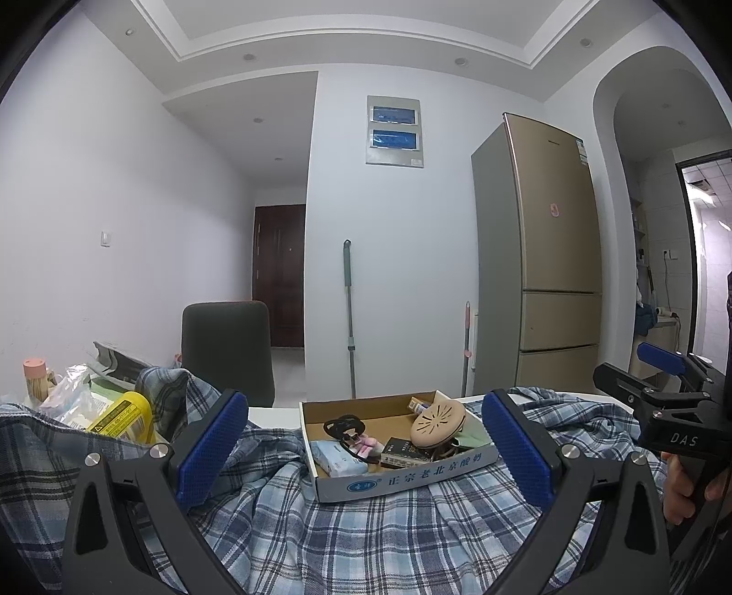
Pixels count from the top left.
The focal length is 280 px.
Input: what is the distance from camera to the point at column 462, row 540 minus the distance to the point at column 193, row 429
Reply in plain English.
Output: Measured from the camera, the point at column 462, row 540 sits behind the point at column 193, row 429 by 4.0in.
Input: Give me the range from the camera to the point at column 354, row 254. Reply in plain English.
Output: Judging by eye, the point at column 354, row 254 is 57.3in from the camera.
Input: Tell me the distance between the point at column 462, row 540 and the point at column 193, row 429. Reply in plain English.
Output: A straight line from the point at column 462, row 540 to the point at column 193, row 429 would be 9.7in long.
